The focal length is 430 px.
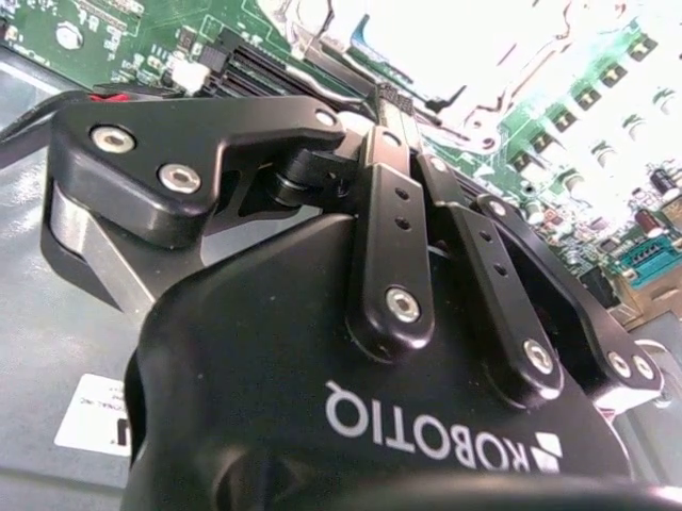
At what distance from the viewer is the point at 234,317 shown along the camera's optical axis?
0.185 feet

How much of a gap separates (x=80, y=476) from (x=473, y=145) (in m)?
0.158

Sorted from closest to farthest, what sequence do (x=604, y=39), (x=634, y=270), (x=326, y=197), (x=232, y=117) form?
(x=232, y=117)
(x=326, y=197)
(x=604, y=39)
(x=634, y=270)

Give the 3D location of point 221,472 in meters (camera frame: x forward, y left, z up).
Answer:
(0.044, 0.012, -0.023)

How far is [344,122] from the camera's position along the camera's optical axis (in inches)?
4.47

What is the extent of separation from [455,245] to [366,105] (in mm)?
75

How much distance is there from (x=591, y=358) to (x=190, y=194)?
0.263 ft

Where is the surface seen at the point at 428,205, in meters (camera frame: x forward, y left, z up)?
(0.103, -0.021, 0.012)

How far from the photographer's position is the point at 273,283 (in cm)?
6.4

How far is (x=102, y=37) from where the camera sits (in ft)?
0.459

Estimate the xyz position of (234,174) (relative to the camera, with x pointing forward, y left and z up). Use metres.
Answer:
(0.090, 0.022, 0.017)

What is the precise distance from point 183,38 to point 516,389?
14.3 centimetres

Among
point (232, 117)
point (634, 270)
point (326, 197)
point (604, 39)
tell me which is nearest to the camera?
point (232, 117)

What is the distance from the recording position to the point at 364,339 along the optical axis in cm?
6.1

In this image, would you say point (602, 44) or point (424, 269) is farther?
point (602, 44)

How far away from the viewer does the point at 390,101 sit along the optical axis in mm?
137

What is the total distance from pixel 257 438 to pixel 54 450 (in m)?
0.065

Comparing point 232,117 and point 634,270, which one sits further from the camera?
point 634,270

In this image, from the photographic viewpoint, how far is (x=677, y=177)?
0.175 meters

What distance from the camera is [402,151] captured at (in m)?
0.110

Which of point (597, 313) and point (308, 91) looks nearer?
point (597, 313)

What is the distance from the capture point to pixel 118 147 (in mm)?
67
